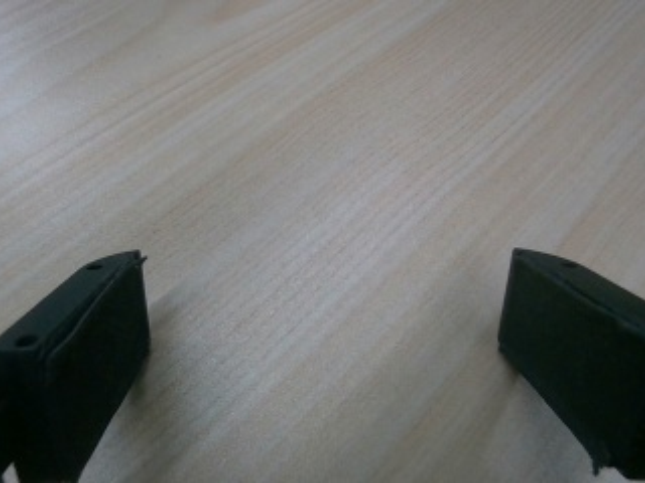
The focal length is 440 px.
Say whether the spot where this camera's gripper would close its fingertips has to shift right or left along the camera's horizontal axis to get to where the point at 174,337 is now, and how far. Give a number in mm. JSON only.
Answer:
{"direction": "left", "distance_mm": 36}

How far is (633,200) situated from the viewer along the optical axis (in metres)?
0.130

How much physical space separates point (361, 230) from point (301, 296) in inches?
0.98

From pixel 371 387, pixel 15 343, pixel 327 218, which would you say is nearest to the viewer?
pixel 15 343

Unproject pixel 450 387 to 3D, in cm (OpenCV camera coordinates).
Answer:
(2.9, 3.3, 10.0)

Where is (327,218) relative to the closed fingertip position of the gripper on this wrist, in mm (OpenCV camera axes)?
(0, -14, 5)

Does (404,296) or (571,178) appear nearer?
(404,296)

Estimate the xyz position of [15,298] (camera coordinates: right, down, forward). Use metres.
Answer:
(-0.075, 0.014, 0.101)

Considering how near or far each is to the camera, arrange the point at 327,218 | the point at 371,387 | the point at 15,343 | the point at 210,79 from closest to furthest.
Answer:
the point at 15,343
the point at 371,387
the point at 327,218
the point at 210,79

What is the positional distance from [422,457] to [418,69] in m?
0.119

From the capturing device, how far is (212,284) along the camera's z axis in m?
0.107

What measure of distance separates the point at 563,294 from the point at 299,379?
0.055m

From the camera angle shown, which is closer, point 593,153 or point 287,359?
point 287,359

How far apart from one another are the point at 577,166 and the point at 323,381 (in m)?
0.099

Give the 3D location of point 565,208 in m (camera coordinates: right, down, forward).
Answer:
(0.067, -0.009, 0.127)

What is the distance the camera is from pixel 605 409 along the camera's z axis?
0.221ft

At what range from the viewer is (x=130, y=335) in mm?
78

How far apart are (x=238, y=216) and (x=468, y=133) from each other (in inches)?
2.95

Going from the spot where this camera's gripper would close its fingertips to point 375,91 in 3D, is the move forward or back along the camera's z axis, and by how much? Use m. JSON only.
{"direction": "forward", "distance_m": 0.030}

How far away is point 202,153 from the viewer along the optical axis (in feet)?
0.415

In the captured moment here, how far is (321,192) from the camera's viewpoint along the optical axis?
12.3 cm

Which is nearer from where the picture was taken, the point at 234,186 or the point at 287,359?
the point at 287,359

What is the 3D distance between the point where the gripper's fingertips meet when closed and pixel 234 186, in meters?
0.036

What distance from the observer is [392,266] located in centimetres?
11.4

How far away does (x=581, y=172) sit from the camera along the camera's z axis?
13.3 cm

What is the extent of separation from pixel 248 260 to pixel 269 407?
3.6 centimetres

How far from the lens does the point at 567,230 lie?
12.3cm
